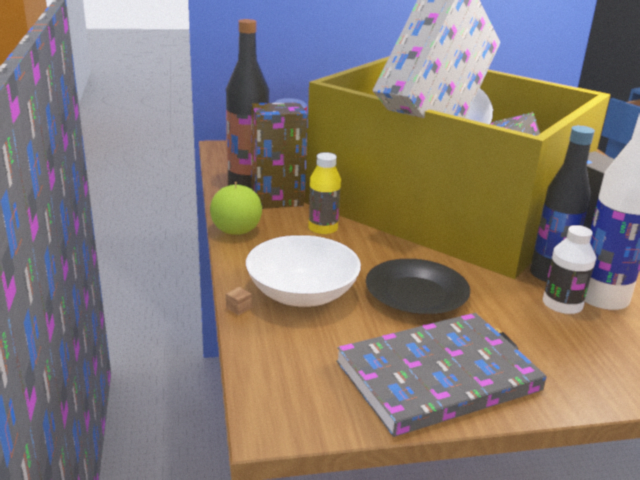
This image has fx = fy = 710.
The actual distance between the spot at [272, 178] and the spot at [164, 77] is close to 3142 mm.
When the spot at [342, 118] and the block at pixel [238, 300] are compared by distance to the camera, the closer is the block at pixel [238, 300].
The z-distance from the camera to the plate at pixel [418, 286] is 1027 mm.
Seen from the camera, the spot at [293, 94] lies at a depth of 1555 mm.
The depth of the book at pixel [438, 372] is 827 mm.
